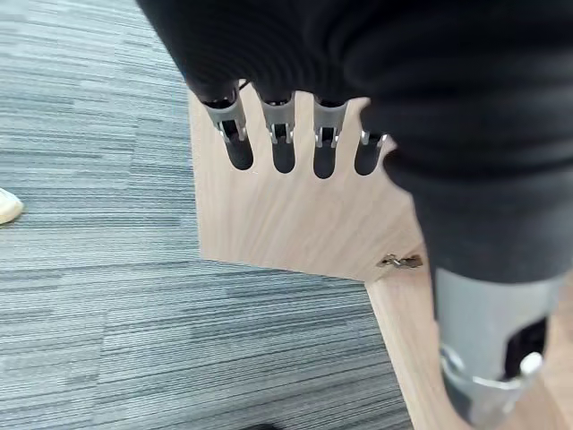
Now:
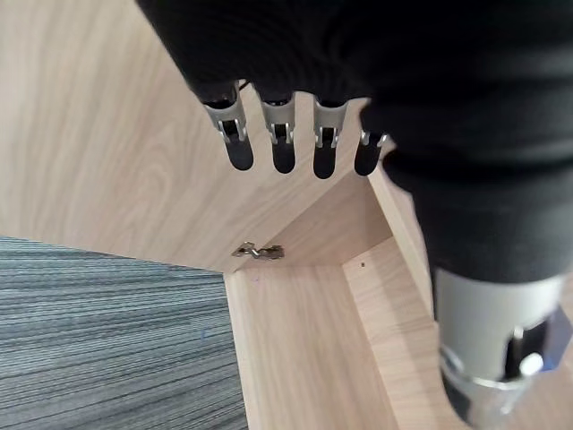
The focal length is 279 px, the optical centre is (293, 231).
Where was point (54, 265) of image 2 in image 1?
[254, 280]
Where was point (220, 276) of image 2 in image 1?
[362, 285]
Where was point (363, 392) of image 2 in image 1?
[526, 400]
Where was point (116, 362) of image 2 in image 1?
[302, 352]
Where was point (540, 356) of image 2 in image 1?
on the gripper
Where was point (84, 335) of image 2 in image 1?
[279, 330]
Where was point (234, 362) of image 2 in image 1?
[388, 361]
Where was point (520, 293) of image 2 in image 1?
on the gripper
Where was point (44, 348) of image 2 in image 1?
[257, 338]
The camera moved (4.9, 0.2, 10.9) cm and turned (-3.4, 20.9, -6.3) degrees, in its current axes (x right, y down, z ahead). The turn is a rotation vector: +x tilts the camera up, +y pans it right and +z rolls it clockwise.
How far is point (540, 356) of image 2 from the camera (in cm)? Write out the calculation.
Same point in image 1: it moves with the camera, so can't triangulate
Depth by eye ≈ 6.2 cm
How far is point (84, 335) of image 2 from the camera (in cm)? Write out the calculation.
Same point in image 1: (279, 330)
Lens distortion: small
Corrected for the turn = (279, 330) rotated by (3.4, -20.9, 6.3) degrees = (160, 312)
Shift in x = 160 - 84 = 76 px
Pixels from centre = 160 - 293 = -133 px
Depth = (focal length × move right - pixels from centre × move ahead) / shift = (279 × 4.9 - (-133) × 10.9) / 76 = (1367.1 - (-1449.7)) / 76 = 2816.8 / 76 = 37.1 cm
